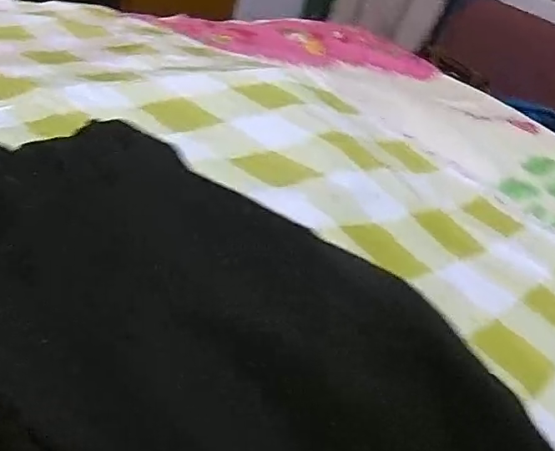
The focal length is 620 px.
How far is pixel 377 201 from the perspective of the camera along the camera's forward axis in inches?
19.32

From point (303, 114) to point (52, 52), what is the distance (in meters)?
0.296

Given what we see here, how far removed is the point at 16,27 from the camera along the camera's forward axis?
71.6cm

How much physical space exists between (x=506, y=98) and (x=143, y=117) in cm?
187.5

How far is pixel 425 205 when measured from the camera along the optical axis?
1.729 feet

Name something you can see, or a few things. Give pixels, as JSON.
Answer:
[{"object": "pants", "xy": [197, 342]}]

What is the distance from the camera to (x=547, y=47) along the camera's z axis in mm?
2027

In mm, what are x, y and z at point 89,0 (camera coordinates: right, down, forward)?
(-422, -556, 1376)

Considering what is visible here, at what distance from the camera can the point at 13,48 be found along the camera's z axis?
0.637m

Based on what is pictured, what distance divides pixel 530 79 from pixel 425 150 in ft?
5.307

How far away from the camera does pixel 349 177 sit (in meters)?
0.505

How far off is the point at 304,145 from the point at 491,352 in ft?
0.815

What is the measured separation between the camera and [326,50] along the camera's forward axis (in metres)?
1.121

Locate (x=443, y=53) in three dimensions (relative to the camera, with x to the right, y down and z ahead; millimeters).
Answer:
(635, -649, 2210)

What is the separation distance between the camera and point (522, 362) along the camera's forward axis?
0.362 meters
